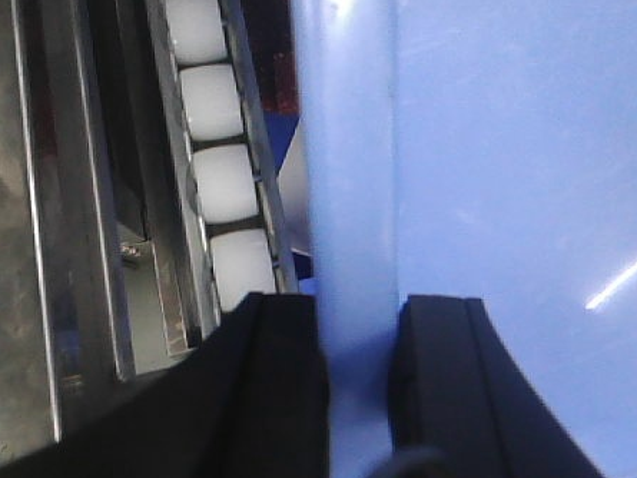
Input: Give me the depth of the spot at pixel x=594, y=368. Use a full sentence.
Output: Measured from the camera, the spot at pixel x=594, y=368 is 209 mm away.
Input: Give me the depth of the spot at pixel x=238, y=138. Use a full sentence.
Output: Measured from the camera, the spot at pixel x=238, y=138 is 298 mm away.
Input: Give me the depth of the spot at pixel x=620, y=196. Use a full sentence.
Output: Measured from the camera, the spot at pixel x=620, y=196 is 177 mm away.
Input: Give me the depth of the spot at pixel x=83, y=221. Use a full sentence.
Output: Measured from the camera, the spot at pixel x=83, y=221 is 296 mm away.
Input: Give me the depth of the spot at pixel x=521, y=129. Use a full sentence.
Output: Measured from the camera, the spot at pixel x=521, y=129 is 159 mm away.
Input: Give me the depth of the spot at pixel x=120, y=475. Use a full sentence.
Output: Measured from the camera, the spot at pixel x=120, y=475 is 68 mm away.
